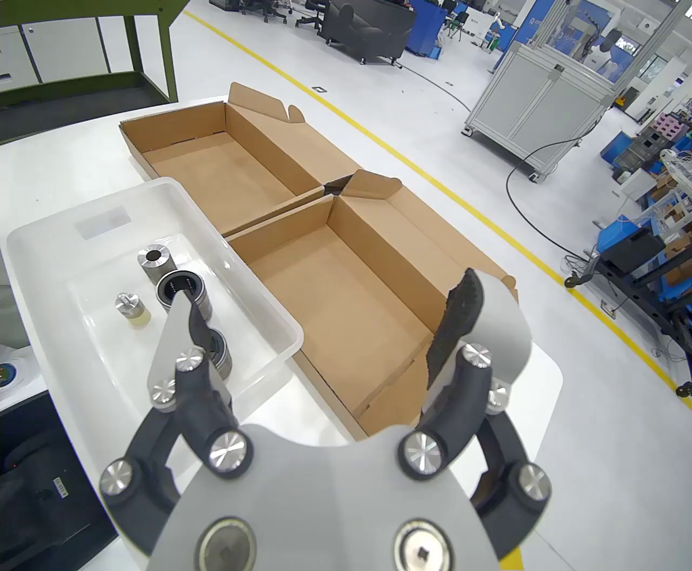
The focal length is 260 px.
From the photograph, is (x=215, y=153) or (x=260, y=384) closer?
(x=260, y=384)

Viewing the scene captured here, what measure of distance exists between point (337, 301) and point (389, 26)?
13.283 feet

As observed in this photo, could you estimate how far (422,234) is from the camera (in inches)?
22.73

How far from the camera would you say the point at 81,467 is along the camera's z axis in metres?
0.25

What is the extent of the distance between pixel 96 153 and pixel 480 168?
261.0 cm

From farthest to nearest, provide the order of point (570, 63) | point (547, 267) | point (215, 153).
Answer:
1. point (570, 63)
2. point (547, 267)
3. point (215, 153)

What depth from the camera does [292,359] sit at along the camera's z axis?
34.3cm

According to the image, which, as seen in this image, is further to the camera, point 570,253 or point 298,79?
point 298,79

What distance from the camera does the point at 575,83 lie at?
6.222 ft

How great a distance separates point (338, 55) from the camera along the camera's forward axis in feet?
10.11

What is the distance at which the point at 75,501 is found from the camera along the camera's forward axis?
0.743 ft

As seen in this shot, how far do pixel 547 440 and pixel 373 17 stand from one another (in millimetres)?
4110

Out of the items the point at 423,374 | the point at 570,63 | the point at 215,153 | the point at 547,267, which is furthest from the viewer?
the point at 570,63

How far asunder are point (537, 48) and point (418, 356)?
3.00 metres

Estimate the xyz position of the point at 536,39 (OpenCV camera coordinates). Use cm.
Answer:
(167.4, -197.2, 194.9)

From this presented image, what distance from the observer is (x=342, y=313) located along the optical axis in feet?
1.34

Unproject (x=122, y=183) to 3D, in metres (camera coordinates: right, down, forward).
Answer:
(-0.386, -0.163, 0.448)

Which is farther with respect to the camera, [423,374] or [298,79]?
[298,79]

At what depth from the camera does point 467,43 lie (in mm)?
5214

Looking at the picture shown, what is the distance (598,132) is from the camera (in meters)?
4.68

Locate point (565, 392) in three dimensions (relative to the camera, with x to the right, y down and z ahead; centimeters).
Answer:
(110.3, 57.4, 117.1)

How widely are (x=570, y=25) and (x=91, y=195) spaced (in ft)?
11.43

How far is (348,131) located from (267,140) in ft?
5.65
